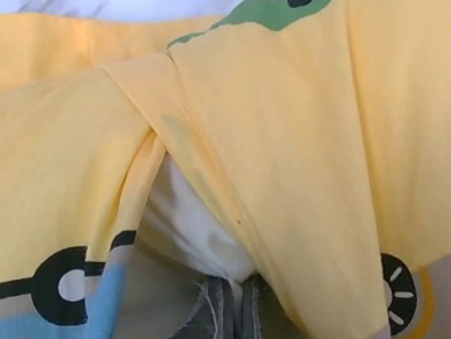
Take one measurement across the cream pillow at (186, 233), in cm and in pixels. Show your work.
Real size ≈ 1.7 cm
Edge pixels: (162, 253), (213, 212)
Size in the image = √((213 − 162)² + (253 − 212)²) = 65 px
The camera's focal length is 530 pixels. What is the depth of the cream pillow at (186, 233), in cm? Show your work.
Distance from the camera = focal length × real size ÷ size in the image = 530 × 1.7 ÷ 65 = 13.9 cm
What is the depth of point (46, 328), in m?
0.121
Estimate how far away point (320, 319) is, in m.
0.119
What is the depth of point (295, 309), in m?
0.120
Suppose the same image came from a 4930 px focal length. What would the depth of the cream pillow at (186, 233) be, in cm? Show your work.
Distance from the camera = focal length × real size ÷ size in the image = 4930 × 1.7 ÷ 65 = 128.9 cm
